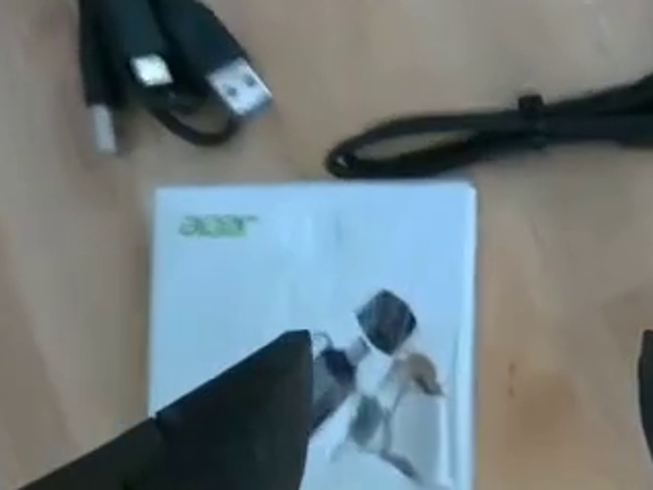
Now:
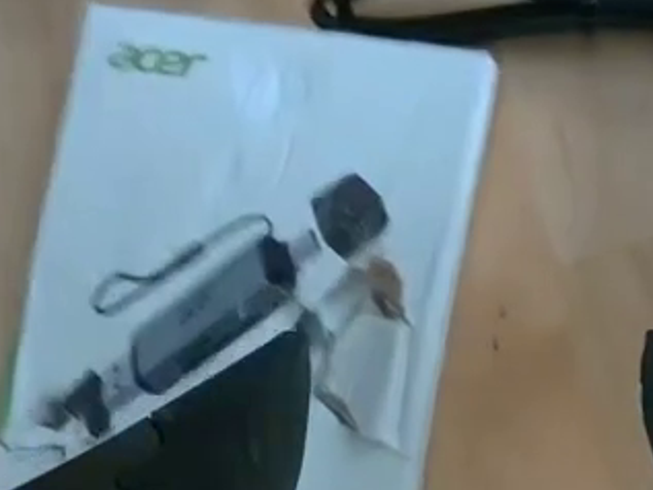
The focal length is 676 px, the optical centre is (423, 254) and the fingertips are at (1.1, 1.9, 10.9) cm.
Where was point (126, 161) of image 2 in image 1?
[208, 308]
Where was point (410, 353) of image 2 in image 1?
[450, 416]
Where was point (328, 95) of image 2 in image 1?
[352, 233]
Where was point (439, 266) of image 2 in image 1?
[460, 348]
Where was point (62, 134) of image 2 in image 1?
[153, 299]
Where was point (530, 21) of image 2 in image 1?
[496, 147]
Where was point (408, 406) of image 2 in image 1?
[455, 455]
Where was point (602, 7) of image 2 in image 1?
[546, 131]
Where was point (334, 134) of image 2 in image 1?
[363, 262]
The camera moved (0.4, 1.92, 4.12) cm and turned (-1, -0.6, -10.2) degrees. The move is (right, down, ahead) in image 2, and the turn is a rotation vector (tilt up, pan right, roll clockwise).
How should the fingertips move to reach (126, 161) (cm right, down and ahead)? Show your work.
Match in image 1: (208, 308)
Lens distortion: small
Corrected for the turn = (208, 308) rotated by (1, 0.6, 10.2) degrees = (211, 258)
Parallax in y = 258 - 161 = 97 px
Pixels from centre = 258 - 254 = 4 px
Depth = (focal length * move down - pixels from centre * move ahead) / parallax = (676 * 1.92 - 4 * 4.12) / 97 = (1297.92 - 16.48) / 97 = 1281.44 / 97 = 13.2 cm
Right of the camera = (x - centre x) * depth / focal length = (126 - 423) * 13.2 / 676 = -5.8 cm
Down from the camera = (y - centre y) * depth / focal length = (161 - 254) * 13.2 / 676 = -1.8 cm
Offset = (right, down, depth) - fingertips = (-5.8, -1.8, 13.2) - (1.1, 1.9, 10.9) = (-6.9, -3.7, 2.3) cm
If I closed now, would that point be between the fingertips? no
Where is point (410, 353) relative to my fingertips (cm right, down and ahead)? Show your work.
Match in image 1: (450, 416)
Lens distortion: small
Corrected for the turn = (450, 416) rotated by (1, 0.6, 10.2) degrees = (429, 407)
Parallax in y = 407 - 353 = 54 px
Pixels from centre = 407 - 254 = 153 px
Depth = (focal length * move down - pixels from centre * move ahead) / parallax = (676 * 1.92 - 153 * 4.12) / 54 = (1297.92 - 630.36) / 54 = 667.56 / 54 = 12.4 cm
Right of the camera = (x - centre x) * depth / focal length = (410 - 423) * 12.4 / 676 = -0.2 cm
Down from the camera = (y - centre y) * depth / focal length = (353 - 254) * 12.4 / 676 = 1.8 cm
Offset = (right, down, depth) - fingertips = (-0.2, 1.8, 12.4) - (1.1, 1.9, 10.9) = (-1.3, -0.1, 1.5) cm
If I closed now, would that point be between the fingertips? maybe
